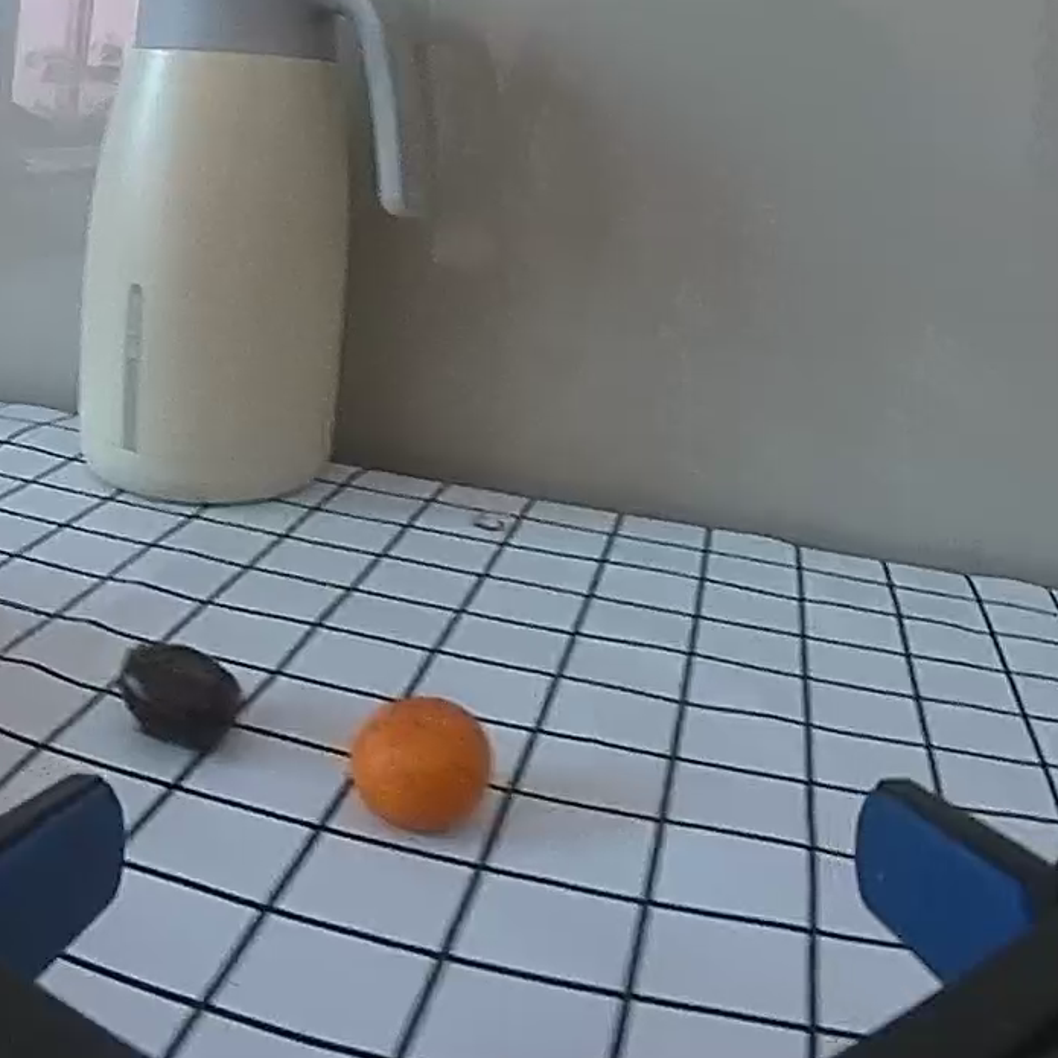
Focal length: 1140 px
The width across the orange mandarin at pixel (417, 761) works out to 4.1 cm.
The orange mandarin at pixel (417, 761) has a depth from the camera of 30.7 cm.
